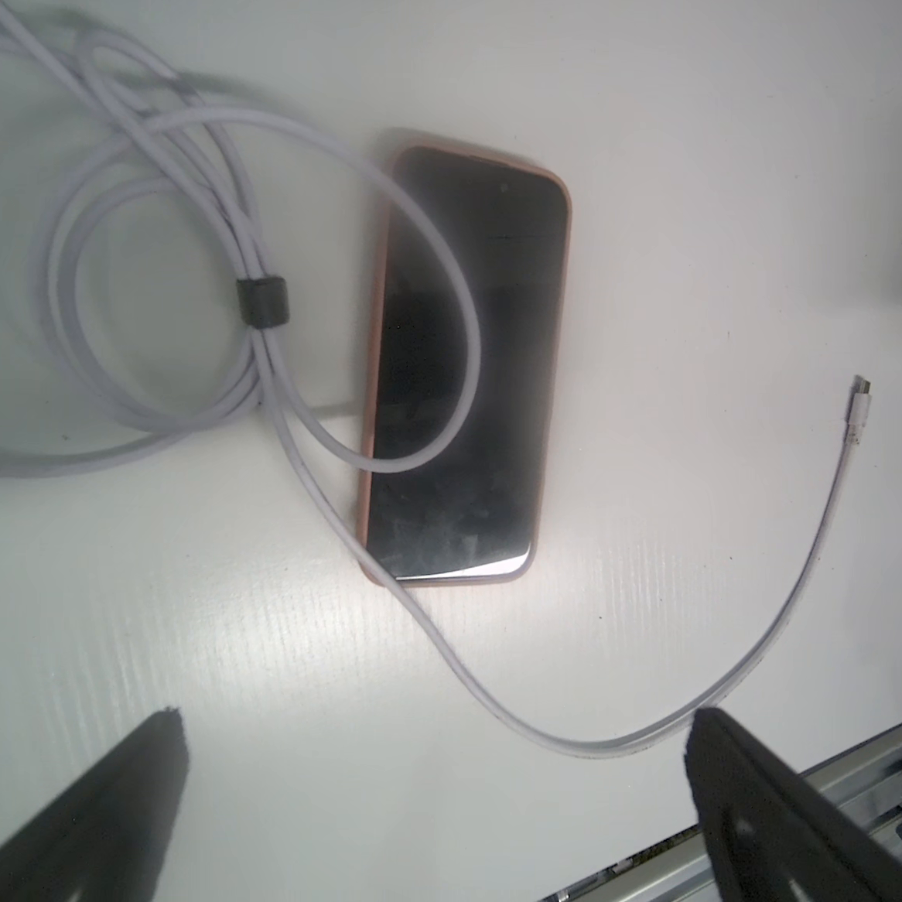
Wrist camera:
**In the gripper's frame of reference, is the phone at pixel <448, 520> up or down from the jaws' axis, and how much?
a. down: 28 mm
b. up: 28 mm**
a. down: 28 mm

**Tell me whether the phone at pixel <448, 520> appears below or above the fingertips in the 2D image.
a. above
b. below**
a. above

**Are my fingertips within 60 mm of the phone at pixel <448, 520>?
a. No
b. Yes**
a. No

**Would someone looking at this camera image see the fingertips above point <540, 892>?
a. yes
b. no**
a. yes

